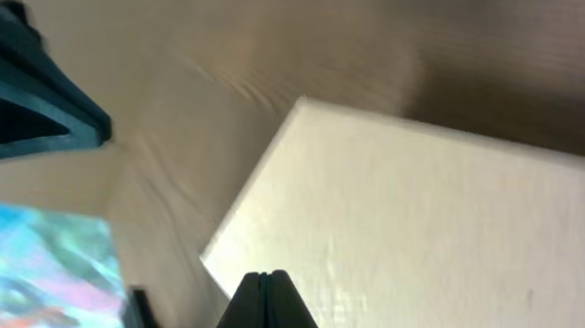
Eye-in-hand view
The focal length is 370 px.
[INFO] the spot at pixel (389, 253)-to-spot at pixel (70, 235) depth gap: 69 cm
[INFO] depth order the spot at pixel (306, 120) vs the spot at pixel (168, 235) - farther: The spot at pixel (168, 235)
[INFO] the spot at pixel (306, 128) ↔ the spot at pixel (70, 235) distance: 86 cm
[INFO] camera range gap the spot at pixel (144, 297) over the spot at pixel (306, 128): 38 cm
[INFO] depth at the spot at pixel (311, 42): 44 cm
